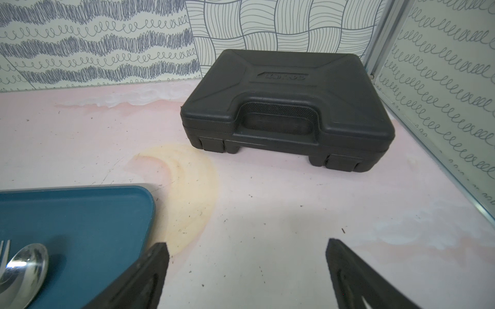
<question>how much left or right till im lined up with the blue tray seen at <91, 224></question>
<answer>161mm left</answer>
<question>Determine if the end effector, advanced 50mm along its pointing direction, would still be short of the blue tray seen at <91, 224>.</question>
<answer>Yes</answer>
